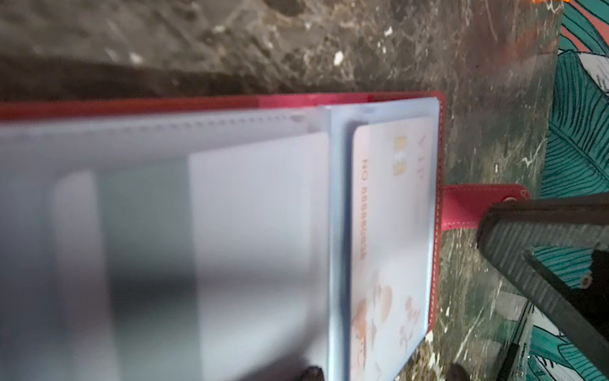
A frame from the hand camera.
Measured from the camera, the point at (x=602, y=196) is 12 centimetres away.
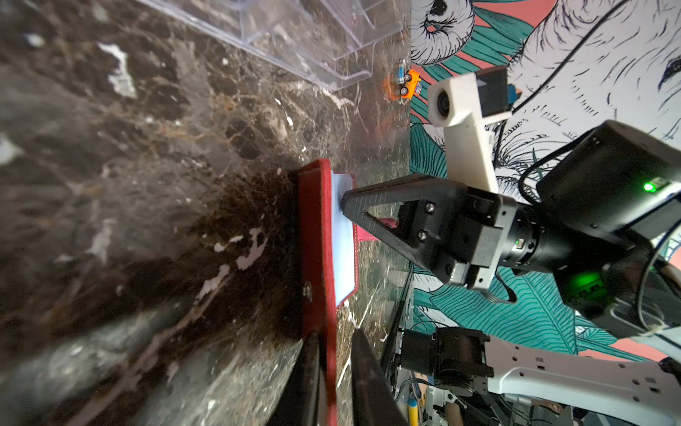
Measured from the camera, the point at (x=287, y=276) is 14 centimetres away.
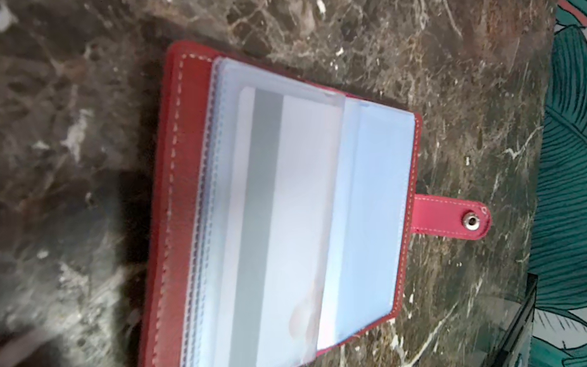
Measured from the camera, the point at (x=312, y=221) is 16 centimetres away.
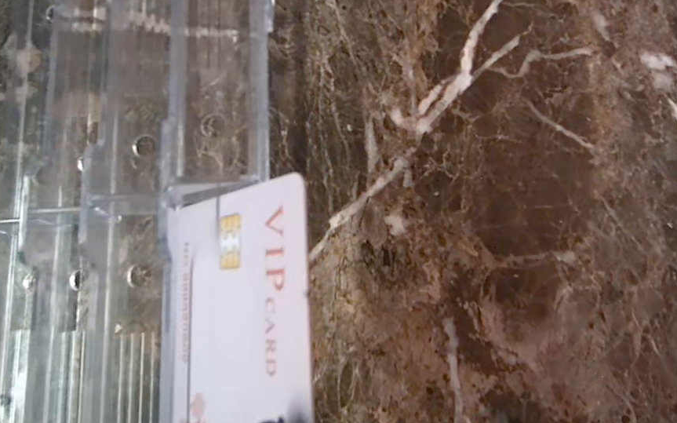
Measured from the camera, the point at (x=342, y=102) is 22 centimetres away.
